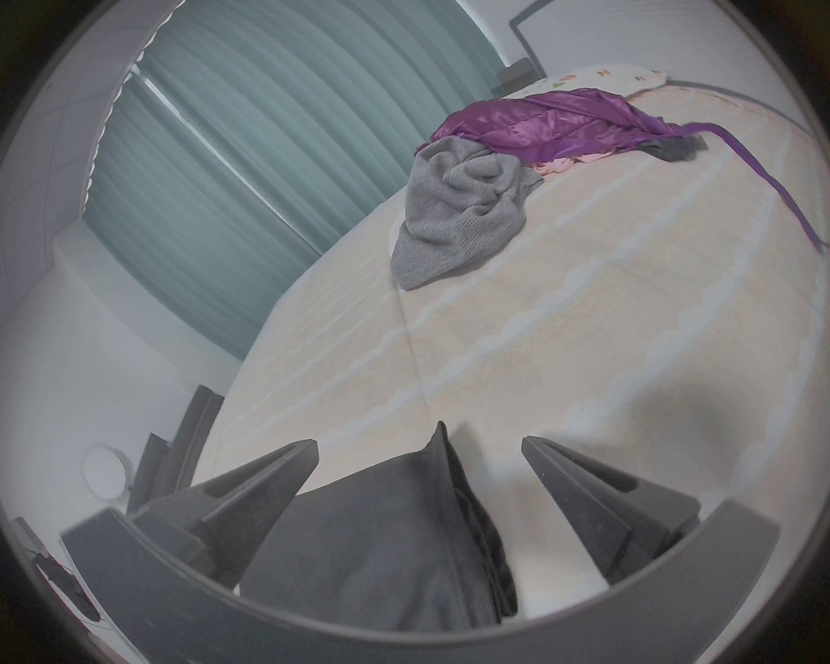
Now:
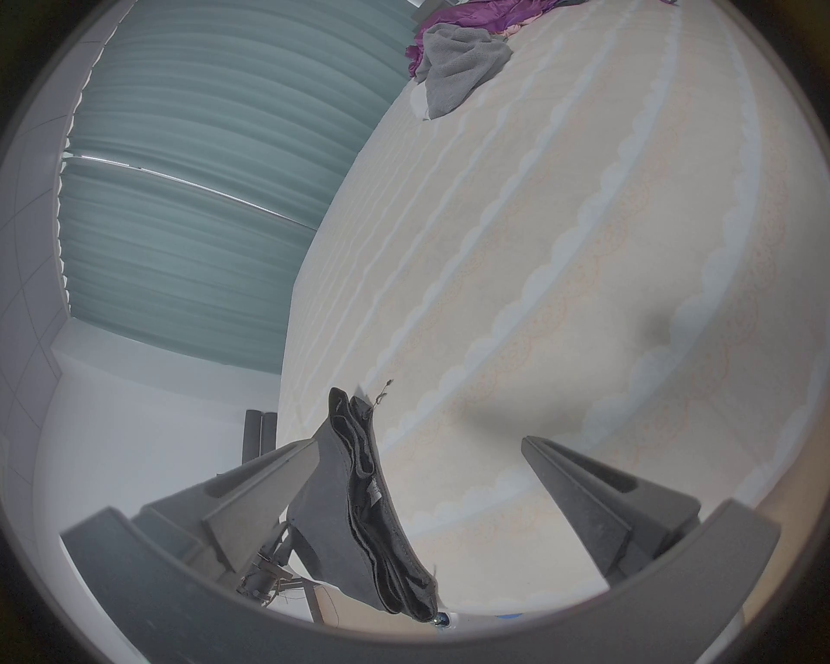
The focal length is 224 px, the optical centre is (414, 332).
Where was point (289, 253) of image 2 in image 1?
[289, 263]
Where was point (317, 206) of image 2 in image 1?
[329, 231]
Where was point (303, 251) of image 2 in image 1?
[303, 266]
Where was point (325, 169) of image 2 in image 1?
[349, 200]
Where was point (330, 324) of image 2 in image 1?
[251, 420]
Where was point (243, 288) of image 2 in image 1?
[236, 276]
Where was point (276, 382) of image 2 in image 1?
[237, 369]
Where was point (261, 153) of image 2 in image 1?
[294, 160]
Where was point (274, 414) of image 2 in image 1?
[224, 399]
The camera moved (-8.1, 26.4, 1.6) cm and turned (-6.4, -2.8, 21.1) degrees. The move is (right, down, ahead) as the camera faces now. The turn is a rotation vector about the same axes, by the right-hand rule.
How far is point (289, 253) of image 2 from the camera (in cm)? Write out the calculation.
In image 1: (289, 263)
Lens distortion: too large to triangulate
Depth by eye ~ 146.8 cm
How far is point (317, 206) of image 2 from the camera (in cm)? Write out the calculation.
In image 1: (329, 231)
Lens distortion: too large to triangulate
Depth by eye ~ 131.8 cm
